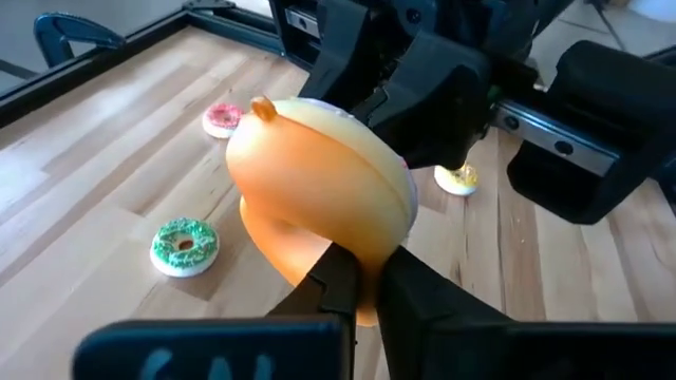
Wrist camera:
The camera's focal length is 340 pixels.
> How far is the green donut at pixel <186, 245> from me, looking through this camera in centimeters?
About 27.0 cm
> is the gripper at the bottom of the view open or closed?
it's closed on a big squishy-looking toy.
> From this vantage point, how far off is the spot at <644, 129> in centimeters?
About 10.6 cm
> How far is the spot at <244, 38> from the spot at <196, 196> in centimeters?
About 32.6 cm
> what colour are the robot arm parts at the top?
mostly black with some silver metal
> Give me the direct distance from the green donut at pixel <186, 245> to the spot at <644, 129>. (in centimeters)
About 28.0 cm
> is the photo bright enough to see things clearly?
yes, it's well lit, though the image is a bit soft.
